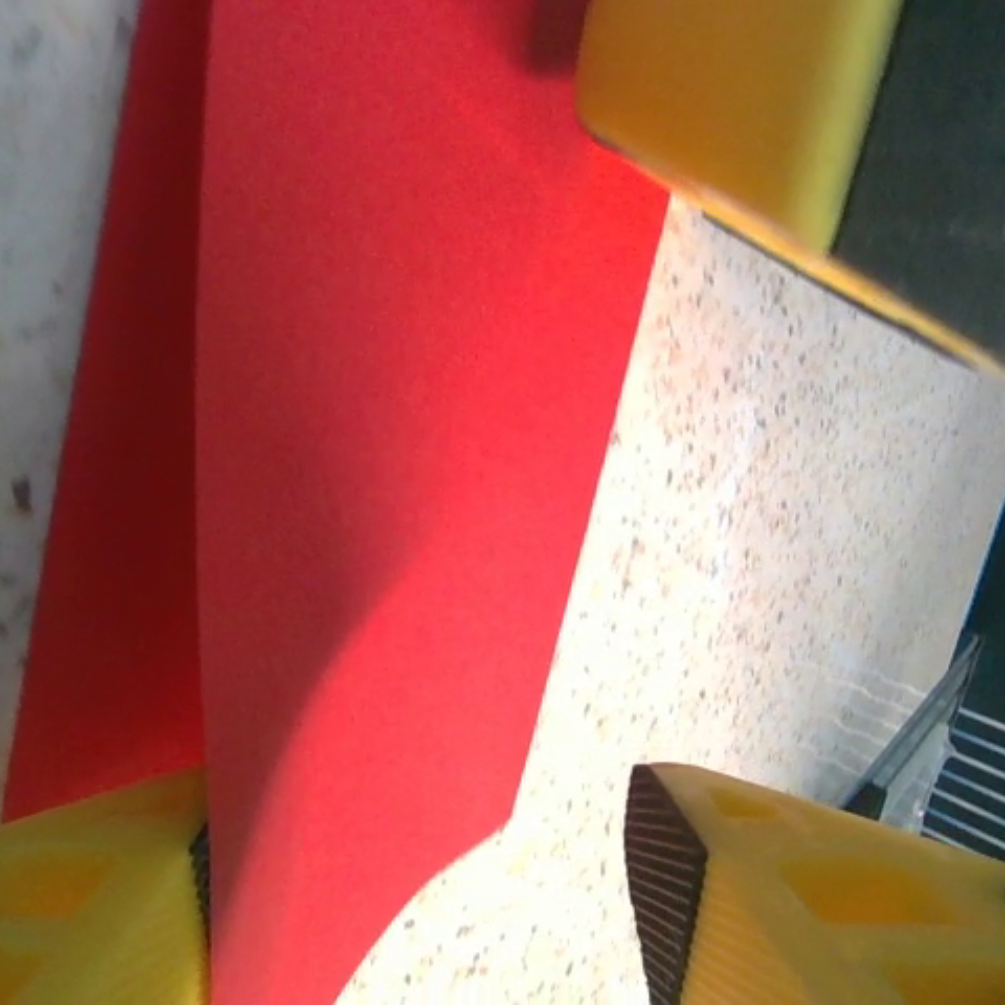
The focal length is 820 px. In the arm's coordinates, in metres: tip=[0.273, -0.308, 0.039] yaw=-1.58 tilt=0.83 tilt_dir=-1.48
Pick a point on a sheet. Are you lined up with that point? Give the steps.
Sheet: at (398, 419)
Where the gripper would land if lowered vertically: (308, 704)
Error right in the picture ≈ 0.019 m
Error up in the picture ≈ 0.036 m
Picture right, in the arm's axes = (cos(yaw), sin(yaw)) = (cos(-1.58), sin(-1.58)) = (-0.009, -1.000)
Picture up, in the arm's axes = (-sin(yaw), cos(yaw)) = (1.000, -0.009)
Move = error right × picture right + error up × picture up = 0.019 × (-0.009, -1.000) + 0.036 × (1.000, -0.009) = (0.036, -0.019) m
New position = tip + move = (0.273, -0.308) + (0.036, -0.019) = (0.309, -0.327) m
Length of the move = √(0.036² + (-0.019)²) = 0.041 m
Lined up (within 0.02 m)? 0.041 ≥ 0.02, so no
